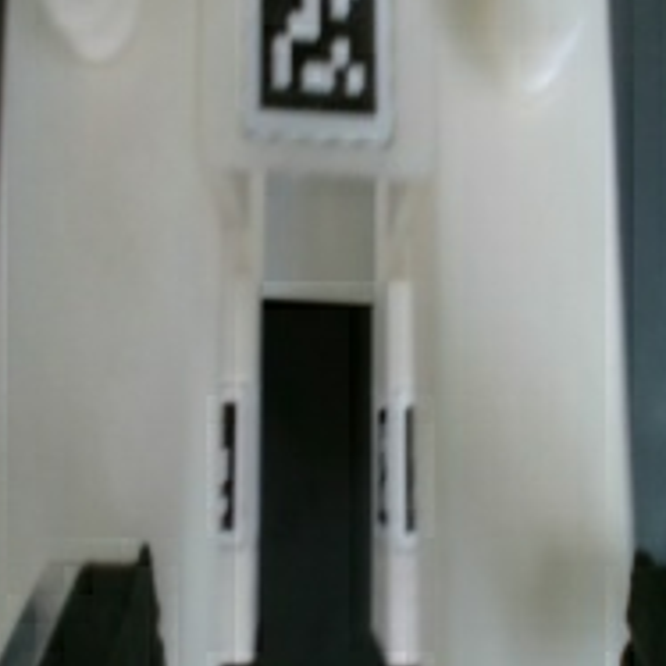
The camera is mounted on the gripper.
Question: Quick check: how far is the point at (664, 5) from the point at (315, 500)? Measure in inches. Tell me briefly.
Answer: From the point at (664, 5) to the point at (315, 500) it is 6.2 inches.

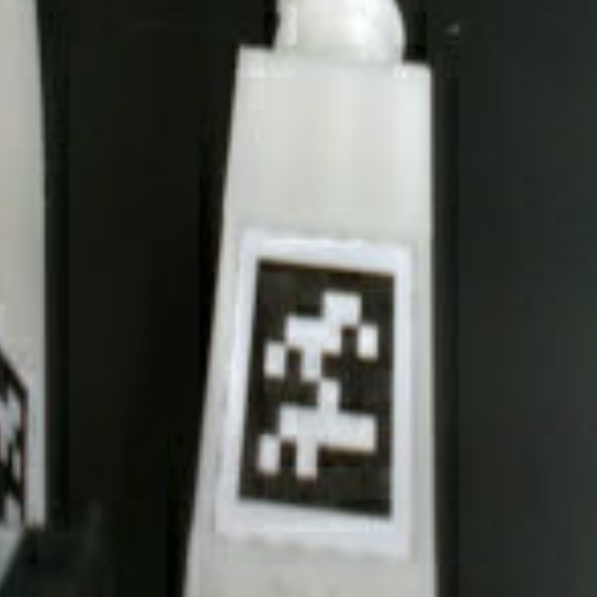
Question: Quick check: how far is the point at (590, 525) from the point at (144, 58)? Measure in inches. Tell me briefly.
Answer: From the point at (590, 525) to the point at (144, 58) it is 4.0 inches.

